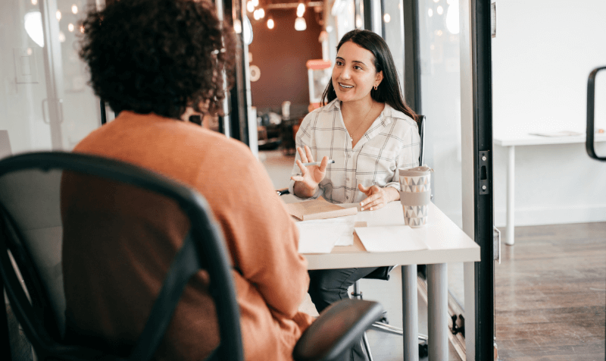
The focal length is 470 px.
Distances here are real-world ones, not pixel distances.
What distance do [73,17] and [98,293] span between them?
5.30ft

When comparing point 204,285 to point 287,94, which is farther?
point 287,94

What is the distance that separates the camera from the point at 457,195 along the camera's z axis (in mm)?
2236

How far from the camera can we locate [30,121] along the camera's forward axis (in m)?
1.58

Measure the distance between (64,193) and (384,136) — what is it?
156 cm

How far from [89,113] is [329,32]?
11.9 meters

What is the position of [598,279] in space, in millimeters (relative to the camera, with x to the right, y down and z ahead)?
(1809, 606, 2863)

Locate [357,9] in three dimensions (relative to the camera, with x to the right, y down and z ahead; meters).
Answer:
(0.64, -1.98, 5.41)

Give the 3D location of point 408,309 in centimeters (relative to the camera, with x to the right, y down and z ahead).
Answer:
(37, 45, 162)

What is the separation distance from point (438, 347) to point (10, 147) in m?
1.49

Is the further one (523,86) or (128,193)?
(523,86)

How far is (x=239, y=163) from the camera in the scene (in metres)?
0.80

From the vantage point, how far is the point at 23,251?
75 centimetres

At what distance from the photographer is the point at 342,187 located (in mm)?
2111

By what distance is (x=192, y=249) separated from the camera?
599 mm

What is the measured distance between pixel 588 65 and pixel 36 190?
4253 mm

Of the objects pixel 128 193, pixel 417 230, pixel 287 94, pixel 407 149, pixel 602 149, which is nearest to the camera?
pixel 128 193

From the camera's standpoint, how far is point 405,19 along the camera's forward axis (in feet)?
10.2

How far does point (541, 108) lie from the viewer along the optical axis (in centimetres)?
403

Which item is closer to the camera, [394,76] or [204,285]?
[204,285]

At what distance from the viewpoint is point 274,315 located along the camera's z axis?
98 cm

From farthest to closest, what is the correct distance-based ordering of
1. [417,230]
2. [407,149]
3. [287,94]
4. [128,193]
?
1. [287,94]
2. [407,149]
3. [417,230]
4. [128,193]

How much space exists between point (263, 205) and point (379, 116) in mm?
1384
